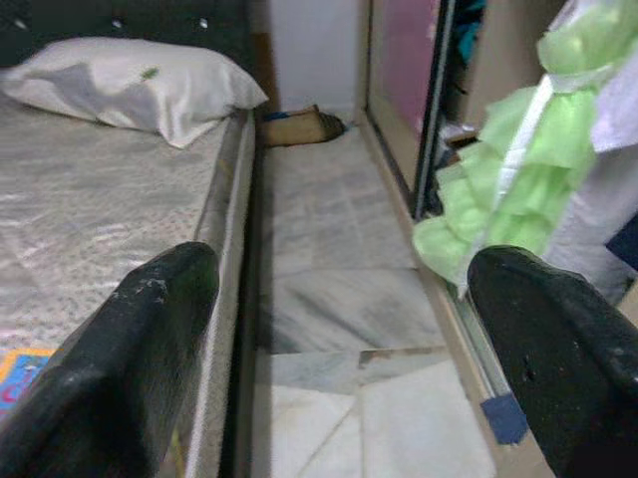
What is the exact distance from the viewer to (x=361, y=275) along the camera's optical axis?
1076 millimetres

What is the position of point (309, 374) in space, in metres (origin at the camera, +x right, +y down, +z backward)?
(-0.025, 0.290, -0.864)

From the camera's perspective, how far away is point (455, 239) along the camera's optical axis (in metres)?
0.82

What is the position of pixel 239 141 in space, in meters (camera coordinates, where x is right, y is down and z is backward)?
(-0.206, -0.248, -1.024)

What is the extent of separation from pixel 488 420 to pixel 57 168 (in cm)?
98.1

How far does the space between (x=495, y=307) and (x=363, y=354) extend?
847 mm

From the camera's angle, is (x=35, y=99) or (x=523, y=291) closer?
(x=523, y=291)

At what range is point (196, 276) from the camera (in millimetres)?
89

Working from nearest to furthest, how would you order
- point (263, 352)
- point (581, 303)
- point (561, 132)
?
point (581, 303), point (561, 132), point (263, 352)

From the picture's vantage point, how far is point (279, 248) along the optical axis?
1.16 m

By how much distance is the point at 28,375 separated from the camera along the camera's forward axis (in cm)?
42.5

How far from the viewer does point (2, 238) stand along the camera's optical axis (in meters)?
0.65

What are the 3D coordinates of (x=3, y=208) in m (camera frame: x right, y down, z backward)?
(-0.562, -0.055, -0.712)

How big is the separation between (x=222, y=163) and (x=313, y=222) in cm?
44.6

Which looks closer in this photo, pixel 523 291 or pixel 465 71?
pixel 523 291

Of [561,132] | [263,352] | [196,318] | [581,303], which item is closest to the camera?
[581,303]

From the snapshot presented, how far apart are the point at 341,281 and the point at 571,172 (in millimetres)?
584

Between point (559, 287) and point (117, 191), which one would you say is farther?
point (117, 191)

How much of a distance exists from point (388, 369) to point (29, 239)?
27.97 inches

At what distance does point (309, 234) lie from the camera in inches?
47.69

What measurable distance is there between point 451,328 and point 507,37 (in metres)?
0.68

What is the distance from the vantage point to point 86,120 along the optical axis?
3.309ft

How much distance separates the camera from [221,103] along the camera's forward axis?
995 mm
